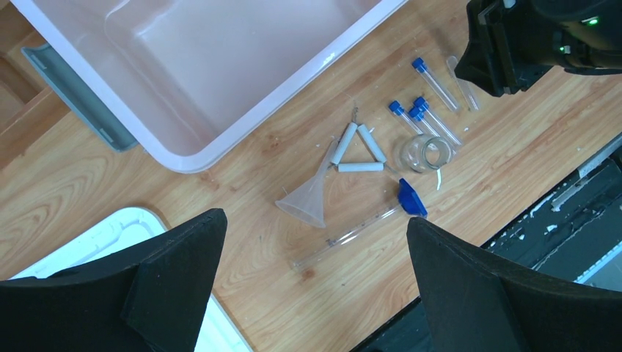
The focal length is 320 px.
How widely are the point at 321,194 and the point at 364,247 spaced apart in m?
0.095

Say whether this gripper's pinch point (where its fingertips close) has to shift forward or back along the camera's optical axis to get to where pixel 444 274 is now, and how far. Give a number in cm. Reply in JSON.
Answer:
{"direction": "back", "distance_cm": 4.5}

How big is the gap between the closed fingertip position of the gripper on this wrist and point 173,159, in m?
0.142

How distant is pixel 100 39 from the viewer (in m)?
0.296

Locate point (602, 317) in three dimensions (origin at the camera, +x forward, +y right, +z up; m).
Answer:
(0.047, 0.043, -0.021)

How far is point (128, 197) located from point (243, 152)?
14.7 centimetres

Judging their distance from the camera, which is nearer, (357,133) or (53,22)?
(53,22)

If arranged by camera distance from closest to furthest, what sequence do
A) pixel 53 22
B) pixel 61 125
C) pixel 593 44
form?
pixel 593 44 < pixel 53 22 < pixel 61 125

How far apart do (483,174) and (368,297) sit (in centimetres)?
22.0

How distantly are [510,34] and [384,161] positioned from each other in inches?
7.16

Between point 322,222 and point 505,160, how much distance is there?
26.1 centimetres

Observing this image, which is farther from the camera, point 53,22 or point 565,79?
point 565,79

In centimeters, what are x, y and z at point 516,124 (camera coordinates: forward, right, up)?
(41.5, 26.4, 7.3)

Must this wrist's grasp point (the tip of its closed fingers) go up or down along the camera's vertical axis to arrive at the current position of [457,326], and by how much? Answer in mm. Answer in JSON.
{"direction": "down", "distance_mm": 26}

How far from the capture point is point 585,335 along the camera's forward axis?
0.170 ft

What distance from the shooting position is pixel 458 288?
9.4 centimetres

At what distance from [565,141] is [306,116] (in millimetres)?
351

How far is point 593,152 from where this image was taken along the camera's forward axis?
1.403 ft

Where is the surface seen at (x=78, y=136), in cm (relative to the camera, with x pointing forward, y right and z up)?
(36.5, -27.7, 5.0)

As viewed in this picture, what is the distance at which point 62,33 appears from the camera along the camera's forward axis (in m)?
0.228

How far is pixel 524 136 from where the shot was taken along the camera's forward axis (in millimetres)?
417

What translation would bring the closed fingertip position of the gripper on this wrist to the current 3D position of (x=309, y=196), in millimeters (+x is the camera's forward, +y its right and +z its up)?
(213, -7, -2)

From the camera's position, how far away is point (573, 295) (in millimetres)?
59

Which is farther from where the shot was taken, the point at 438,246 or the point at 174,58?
the point at 174,58

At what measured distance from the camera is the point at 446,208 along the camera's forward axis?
0.412 meters

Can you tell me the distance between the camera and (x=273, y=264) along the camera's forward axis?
39.5 centimetres

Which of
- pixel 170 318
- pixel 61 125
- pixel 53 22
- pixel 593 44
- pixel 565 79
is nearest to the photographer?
pixel 170 318
